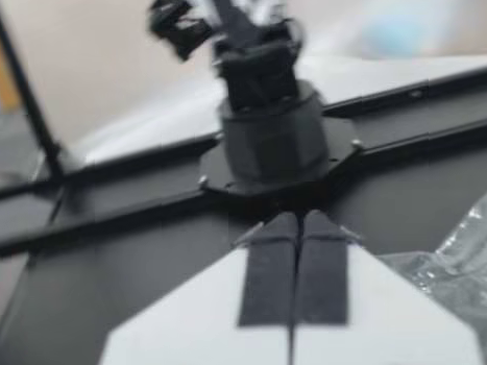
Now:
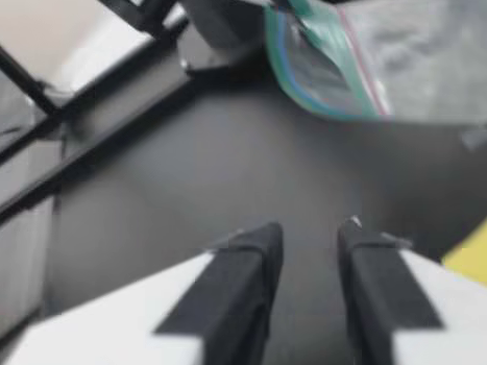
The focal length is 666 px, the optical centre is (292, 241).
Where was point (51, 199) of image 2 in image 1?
[26, 258]
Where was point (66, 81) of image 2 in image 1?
[82, 152]
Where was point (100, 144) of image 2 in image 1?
[95, 222]
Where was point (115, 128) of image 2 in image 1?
[115, 213]
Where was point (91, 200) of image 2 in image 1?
[68, 272]
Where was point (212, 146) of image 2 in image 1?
[204, 263]
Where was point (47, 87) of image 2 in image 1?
[62, 151]
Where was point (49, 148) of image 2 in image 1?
[40, 207]
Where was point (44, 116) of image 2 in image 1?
[47, 175]
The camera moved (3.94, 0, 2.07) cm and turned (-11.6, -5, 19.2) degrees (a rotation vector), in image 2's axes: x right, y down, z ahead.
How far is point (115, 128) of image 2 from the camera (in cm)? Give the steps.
Same point in image 1: (115, 213)
Lens distortion: small
Without the rotation = (115, 213) rotated by (11.6, 5, -19.2) degrees = (150, 130)
Disparity in x = 150 - 115 = 35 px
Pixels from centre = 150 - 292 = -142 px
Depth = (focal length * move right - pixels from centre * move ahead) / disparity = (666 * 3.94 - (-142) * 2.07) / 35 = (2624.04 - (-293.94)) / 35 = 2917.98 / 35 = 83.4 cm
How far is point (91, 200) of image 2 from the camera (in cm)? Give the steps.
Same point in image 1: (68, 272)
Lens distortion: small
Without the rotation = (68, 272) rotated by (11.6, 5, -19.2) degrees = (130, 201)
Disparity in x = 130 - 91 = 39 px
Pixels from centre = 130 - 292 = -162 px
Depth = (focal length * move right - pixels from centre * move ahead) / disparity = (666 * 3.94 - (-162) * 2.07) / 39 = (2624.04 - (-335.34)) / 39 = 2959.38 / 39 = 75.9 cm
